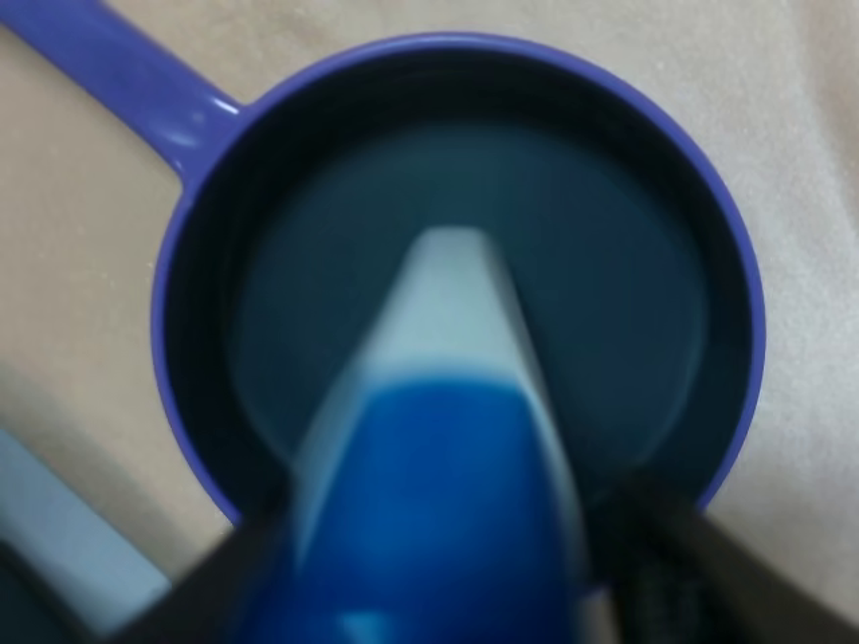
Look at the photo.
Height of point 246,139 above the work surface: 0.025 m.
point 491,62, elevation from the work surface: 0.022 m.
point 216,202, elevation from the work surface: 0.020 m.
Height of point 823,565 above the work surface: 0.000 m.
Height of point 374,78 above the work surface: 0.018 m.
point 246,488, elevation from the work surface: 0.027 m.
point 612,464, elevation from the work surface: 0.000 m.
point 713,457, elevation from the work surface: 0.029 m.
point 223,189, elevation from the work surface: 0.020 m.
